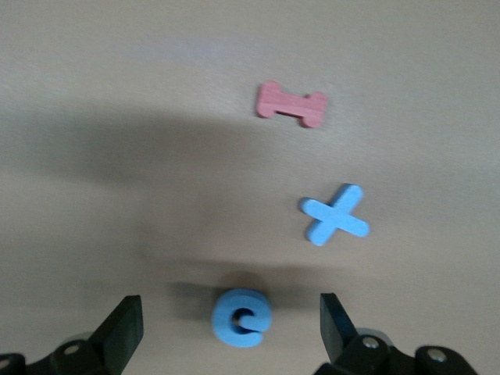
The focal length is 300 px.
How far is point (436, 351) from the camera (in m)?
0.095
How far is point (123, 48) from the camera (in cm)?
14.0
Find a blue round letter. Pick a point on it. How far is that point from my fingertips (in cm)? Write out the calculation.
Where the fingertips would meet: pixel (231, 298), depth ≈ 16.4 cm
Blue round letter: pixel (241, 317), depth ≈ 16.3 cm
Ahead = object depth - fingertip depth = 16.3 - 16.4 = -0.1 cm
Right of the fingertips ≈ 0.5 cm
Down from the fingertips ≈ 1.0 cm
Distance = sqrt(ahead^2 + right^2 + down^2) = sqrt((-0.1)^2 + 0.5^2 + 1.0^2) = 1.1 cm
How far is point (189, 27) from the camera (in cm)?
14.1
